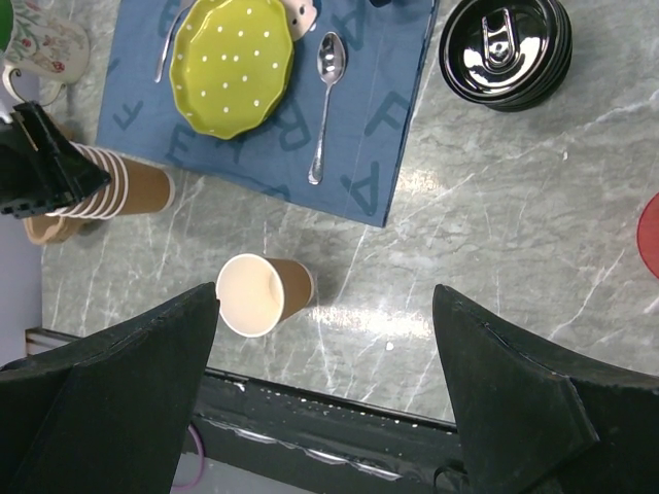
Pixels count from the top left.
- Estimate the left/right move needed to align the gripper with the cup at pixel (262, 290). I need it in mm. Count left as positive.
= 85
- how far do I still have to push forward to be even with the cup at pixel (262, 290)
I need it in mm.
= 184
- By how much, and which way, is the lid at pixel (497, 43) off to the side of the gripper, in mm? Count left as positive.
= -131
- Estimate how much forward motion is left before the fingertips draw level with the lid at pixel (497, 43). I need it in mm.
= 247
